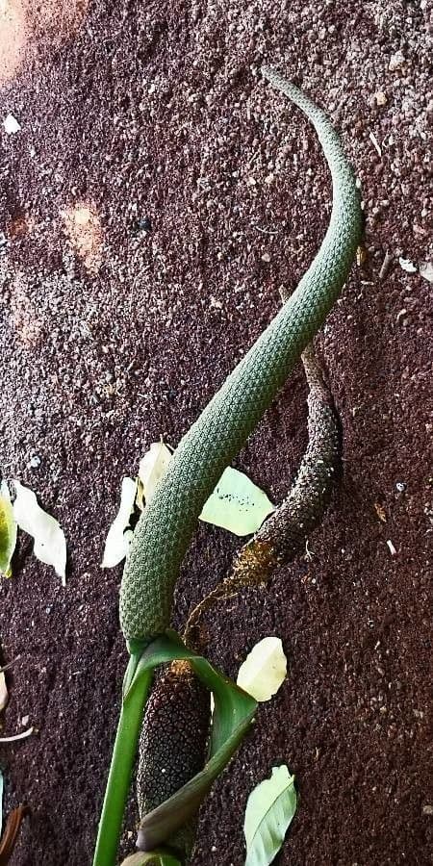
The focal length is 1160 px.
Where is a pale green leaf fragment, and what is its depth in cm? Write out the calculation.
Location: (40, 530)
Edge pixels: (13, 481), (65, 582)
Size in the image = √((65 - 13)² + (582 - 481)²) = 114 px
True size ≈ 5.1 cm
Depth = focal length · true size / size in the image = 1160 · 5.1 / 114 = 51.9 cm
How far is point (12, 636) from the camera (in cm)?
51.8
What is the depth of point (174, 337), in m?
0.520
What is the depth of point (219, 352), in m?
0.511
